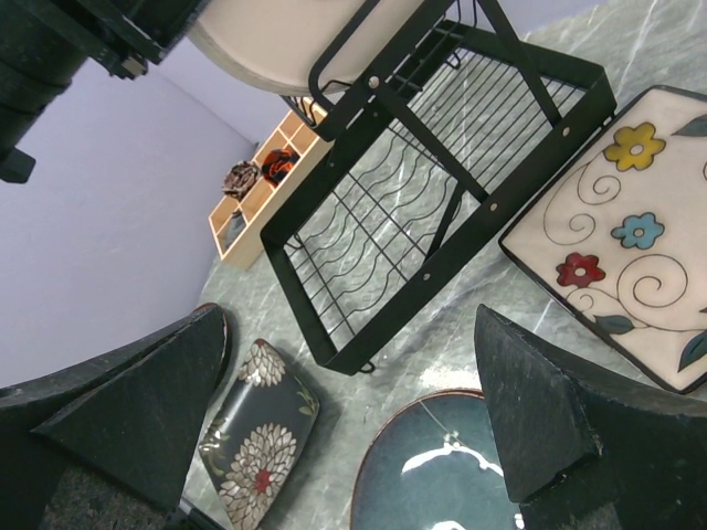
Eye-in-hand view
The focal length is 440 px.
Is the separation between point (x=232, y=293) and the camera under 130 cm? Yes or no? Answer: Yes.
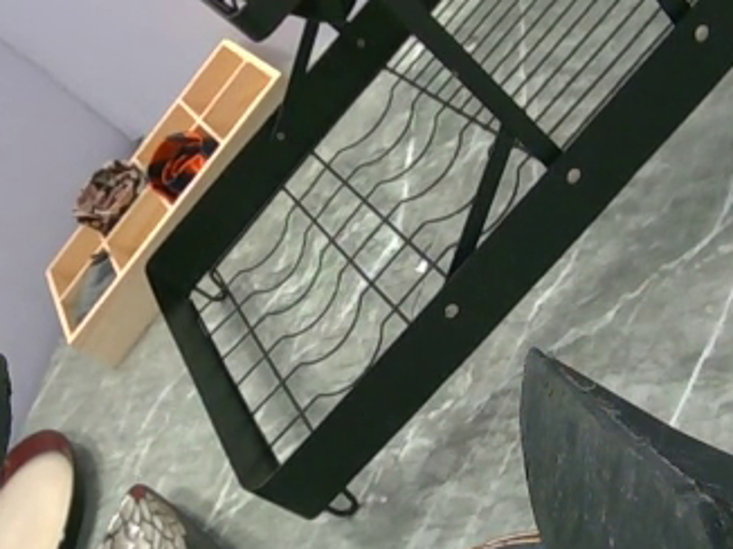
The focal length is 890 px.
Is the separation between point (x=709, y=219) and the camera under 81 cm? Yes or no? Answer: Yes.
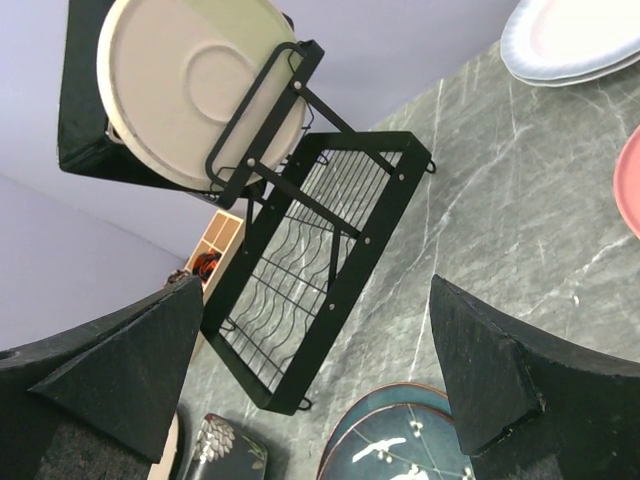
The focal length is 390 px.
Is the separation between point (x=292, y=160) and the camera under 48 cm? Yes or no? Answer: No.
